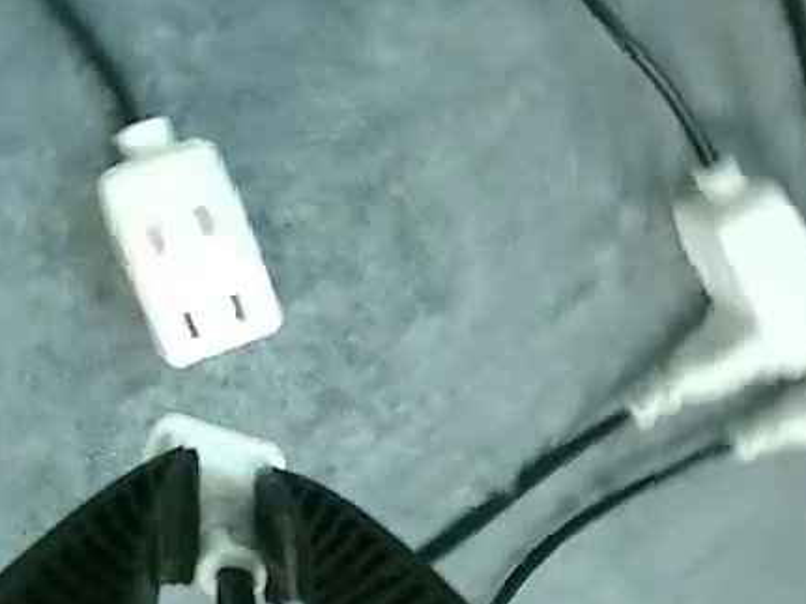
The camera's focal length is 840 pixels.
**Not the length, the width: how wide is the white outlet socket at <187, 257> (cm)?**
3

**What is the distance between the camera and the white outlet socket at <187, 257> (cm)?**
19

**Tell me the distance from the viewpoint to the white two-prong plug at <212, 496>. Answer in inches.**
5

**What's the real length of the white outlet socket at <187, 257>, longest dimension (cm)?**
6

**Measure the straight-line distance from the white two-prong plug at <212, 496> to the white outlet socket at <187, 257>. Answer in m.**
0.08

